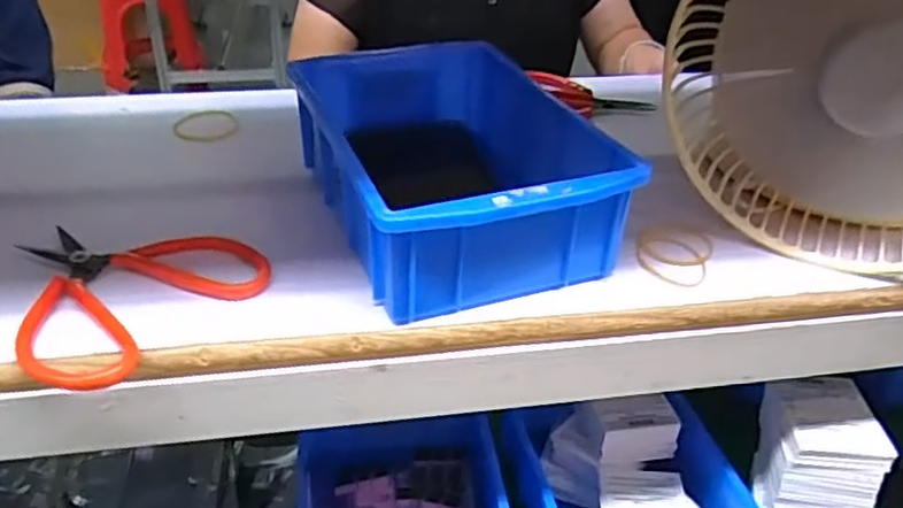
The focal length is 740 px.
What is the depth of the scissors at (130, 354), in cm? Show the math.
Edges: (19, 248), (261, 253)
Real size parallel to the image plane ≈ 11.5 cm
Size in the image = √((261 - 19)² + (253 - 248)²) = 242 px
Depth = focal length × real size / size in the image = 740 × 11.5 / 242 = 35.2 cm
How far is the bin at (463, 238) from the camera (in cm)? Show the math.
Edges: (308, 166), (649, 166)
Real size parallel to the image plane ≈ 18.6 cm
Size in the image = 649 - 308 = 341 px
Depth = focal length × real size / size in the image = 740 × 18.6 / 341 = 40.4 cm
